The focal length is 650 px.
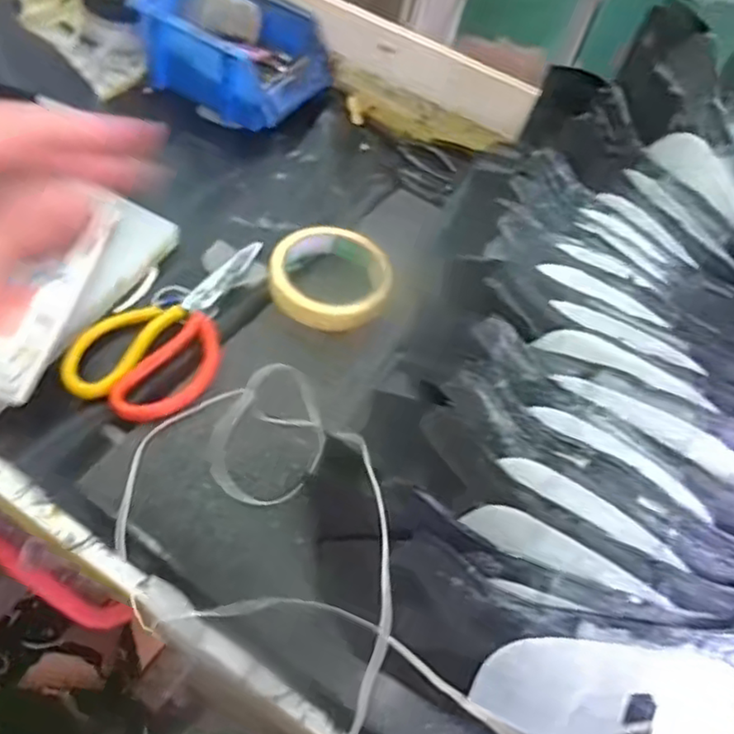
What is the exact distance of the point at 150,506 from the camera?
392 millimetres

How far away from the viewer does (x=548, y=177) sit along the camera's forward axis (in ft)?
1.974

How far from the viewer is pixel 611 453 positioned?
1.386 ft

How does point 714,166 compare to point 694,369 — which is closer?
point 694,369

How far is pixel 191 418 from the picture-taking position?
442 millimetres

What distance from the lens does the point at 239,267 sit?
0.554m

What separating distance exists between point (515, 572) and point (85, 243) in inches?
15.52

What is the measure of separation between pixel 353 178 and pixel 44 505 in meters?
0.422

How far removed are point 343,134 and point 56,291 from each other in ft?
1.194

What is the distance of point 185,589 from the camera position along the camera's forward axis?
37.8cm

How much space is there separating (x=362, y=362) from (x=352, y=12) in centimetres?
41.3

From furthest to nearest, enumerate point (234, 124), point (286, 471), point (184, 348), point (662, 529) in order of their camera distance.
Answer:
1. point (234, 124)
2. point (184, 348)
3. point (286, 471)
4. point (662, 529)

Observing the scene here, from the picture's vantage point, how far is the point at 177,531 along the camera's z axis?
39.1 cm

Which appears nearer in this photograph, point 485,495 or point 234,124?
point 485,495

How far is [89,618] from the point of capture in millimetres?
756

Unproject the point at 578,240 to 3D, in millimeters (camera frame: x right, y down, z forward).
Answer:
(161, -97, 537)

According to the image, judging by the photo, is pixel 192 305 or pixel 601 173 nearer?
pixel 192 305

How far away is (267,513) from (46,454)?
0.156m

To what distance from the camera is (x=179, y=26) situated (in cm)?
63.8

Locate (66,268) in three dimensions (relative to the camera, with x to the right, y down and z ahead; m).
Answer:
(-0.233, -0.075, 0.486)

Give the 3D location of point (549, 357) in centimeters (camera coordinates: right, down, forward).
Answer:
(12.2, -0.5, 46.6)

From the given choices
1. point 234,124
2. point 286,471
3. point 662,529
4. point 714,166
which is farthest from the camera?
point 234,124

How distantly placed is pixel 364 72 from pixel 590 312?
0.399 m
